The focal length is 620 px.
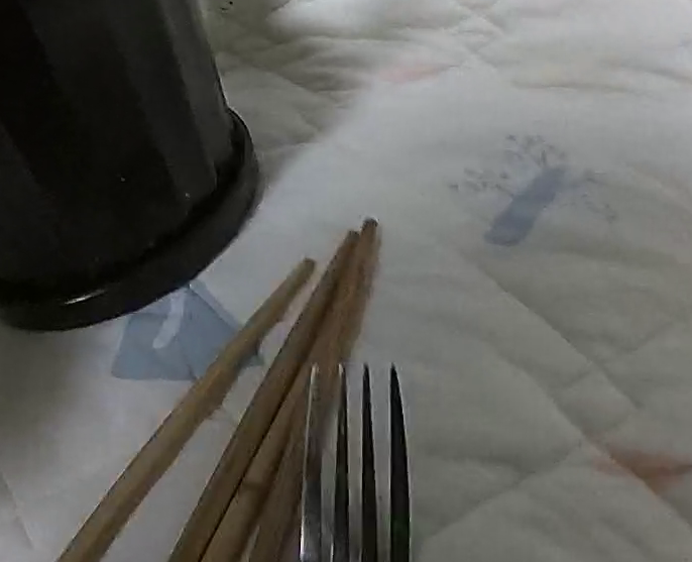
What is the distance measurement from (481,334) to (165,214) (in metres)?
0.096

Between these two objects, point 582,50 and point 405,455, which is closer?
point 405,455

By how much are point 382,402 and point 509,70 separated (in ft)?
0.535

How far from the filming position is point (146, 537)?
0.134 meters

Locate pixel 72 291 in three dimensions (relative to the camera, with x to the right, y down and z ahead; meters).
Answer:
(-0.082, 0.000, 0.175)

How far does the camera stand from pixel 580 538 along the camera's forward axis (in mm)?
124

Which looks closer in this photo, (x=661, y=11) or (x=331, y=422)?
(x=331, y=422)

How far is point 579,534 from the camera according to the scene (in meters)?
0.125

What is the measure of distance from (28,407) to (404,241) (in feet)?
0.405

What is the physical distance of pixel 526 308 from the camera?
168mm

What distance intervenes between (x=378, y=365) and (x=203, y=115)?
0.091 m

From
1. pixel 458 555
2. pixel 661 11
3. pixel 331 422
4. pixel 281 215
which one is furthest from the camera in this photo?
pixel 661 11

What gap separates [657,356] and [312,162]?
0.429 feet

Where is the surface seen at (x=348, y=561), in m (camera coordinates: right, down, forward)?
(0.001, 0.061, 0.126)

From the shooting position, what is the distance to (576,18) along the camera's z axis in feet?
0.762

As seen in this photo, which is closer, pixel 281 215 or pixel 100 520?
pixel 100 520

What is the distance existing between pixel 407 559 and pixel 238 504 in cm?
4.1

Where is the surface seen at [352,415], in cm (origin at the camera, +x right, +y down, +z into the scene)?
(0.2, 3.3, 15.1)

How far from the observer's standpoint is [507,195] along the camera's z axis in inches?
7.77

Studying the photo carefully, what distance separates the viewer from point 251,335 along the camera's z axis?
17.1 centimetres

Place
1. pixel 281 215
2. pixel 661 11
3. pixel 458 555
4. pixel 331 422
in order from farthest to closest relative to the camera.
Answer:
1. pixel 661 11
2. pixel 281 215
3. pixel 331 422
4. pixel 458 555

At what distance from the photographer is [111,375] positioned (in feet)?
0.550

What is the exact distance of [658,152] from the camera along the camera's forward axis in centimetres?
20.7
